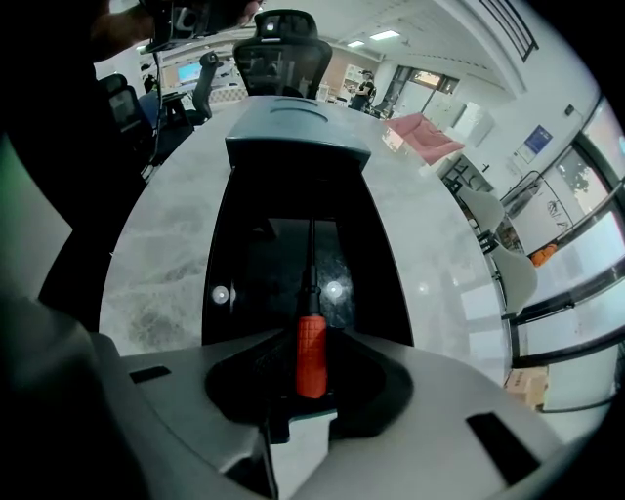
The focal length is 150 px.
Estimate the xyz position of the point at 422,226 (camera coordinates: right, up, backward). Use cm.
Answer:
(18.3, 4.7, -21.0)

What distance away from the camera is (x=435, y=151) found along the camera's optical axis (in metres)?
0.752

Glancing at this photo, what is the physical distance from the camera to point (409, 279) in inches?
6.31

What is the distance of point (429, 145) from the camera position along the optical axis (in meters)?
0.904

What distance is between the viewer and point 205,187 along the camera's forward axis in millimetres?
159

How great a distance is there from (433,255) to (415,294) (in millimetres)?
83

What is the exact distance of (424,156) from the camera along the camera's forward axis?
770mm

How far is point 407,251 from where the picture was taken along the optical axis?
178mm

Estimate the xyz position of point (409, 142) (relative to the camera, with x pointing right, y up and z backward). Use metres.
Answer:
(0.914, 1.062, -1.036)

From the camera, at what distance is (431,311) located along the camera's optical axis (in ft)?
0.492

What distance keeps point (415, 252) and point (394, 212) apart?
70mm

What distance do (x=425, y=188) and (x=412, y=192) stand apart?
7.4cm

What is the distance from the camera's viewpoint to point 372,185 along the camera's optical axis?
0.227 metres

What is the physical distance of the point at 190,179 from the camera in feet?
0.542

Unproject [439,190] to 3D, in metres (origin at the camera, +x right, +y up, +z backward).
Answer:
(0.343, 0.171, -0.305)
